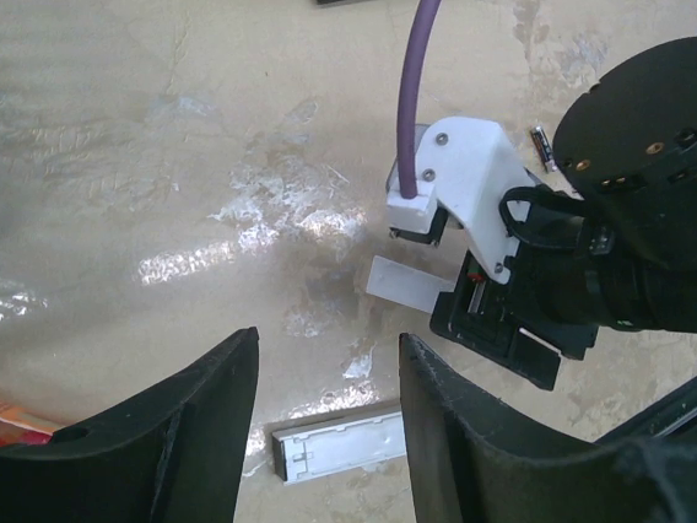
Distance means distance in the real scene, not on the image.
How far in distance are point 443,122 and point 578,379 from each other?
0.305 m

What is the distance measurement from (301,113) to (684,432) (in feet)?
1.541

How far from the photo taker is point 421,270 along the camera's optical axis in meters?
0.369

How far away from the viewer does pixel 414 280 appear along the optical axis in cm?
36.6

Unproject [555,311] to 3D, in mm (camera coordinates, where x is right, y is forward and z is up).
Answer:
(104, 239, -25)

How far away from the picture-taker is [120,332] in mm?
285

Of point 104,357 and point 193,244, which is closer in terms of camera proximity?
point 104,357

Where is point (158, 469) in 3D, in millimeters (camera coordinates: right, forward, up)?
(-28, 71, -31)

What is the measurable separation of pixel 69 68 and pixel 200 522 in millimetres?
301

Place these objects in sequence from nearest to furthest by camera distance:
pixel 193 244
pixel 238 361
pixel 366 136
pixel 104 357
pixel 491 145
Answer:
pixel 238 361 < pixel 491 145 < pixel 104 357 < pixel 193 244 < pixel 366 136

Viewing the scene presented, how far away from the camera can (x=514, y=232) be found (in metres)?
0.235

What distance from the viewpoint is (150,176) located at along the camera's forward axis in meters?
0.304

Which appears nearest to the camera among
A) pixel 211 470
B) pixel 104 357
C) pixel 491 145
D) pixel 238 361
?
pixel 211 470

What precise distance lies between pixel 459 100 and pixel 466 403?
364 millimetres

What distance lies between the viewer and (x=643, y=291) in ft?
0.647

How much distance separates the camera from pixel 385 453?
12.34 inches

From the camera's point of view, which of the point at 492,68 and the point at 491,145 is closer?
the point at 491,145

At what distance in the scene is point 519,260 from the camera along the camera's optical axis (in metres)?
0.238

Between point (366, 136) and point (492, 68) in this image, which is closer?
point (366, 136)

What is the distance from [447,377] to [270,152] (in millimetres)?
264

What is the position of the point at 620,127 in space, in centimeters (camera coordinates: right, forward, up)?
(8.6, 15.0, 4.3)

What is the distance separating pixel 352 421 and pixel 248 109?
223 mm

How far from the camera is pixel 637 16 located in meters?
0.518
